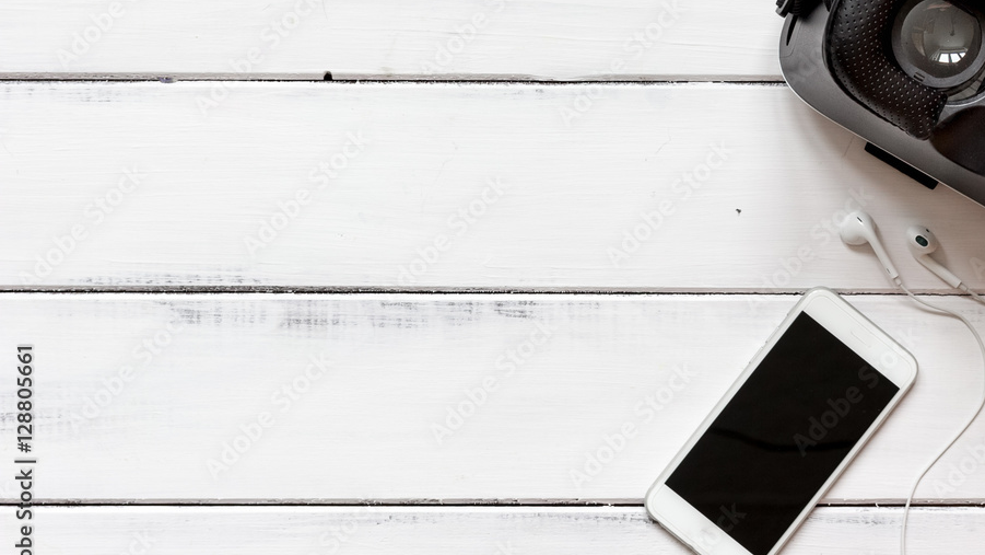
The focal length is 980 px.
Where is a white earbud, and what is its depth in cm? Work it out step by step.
Pixel: (864, 235)
Opposite edges: (846, 216), (902, 284)
Apparent size = √((902 - 846)² + (284 - 216)²) = 88 px
Real size ≈ 4.1 cm
Distance = focal length × real size / apparent size = 980 × 4.1 / 88 = 45.7 cm
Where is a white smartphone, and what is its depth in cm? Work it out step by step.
Pixel: (781, 435)
Opposite edges: (691, 548), (870, 323)
Apparent size = √((870 - 691)² + (548 - 323)²) = 288 px
Real size ≈ 13.6 cm
Distance = focal length × real size / apparent size = 980 × 13.6 / 288 = 46.3 cm
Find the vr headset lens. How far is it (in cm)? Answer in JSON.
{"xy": [940, 42], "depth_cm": 41.9}
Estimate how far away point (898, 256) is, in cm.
46.6
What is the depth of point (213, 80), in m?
0.464
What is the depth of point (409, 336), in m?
0.468
